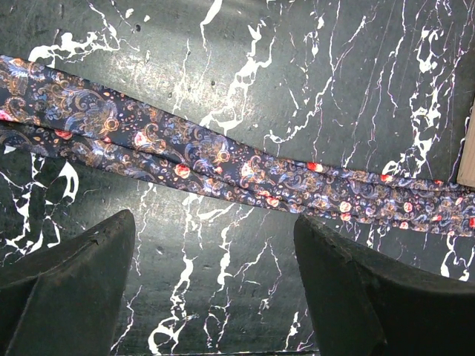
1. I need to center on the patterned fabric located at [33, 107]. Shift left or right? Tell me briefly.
From what I can see, left.
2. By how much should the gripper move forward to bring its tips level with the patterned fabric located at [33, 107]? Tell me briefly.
Roughly 7.0 cm.
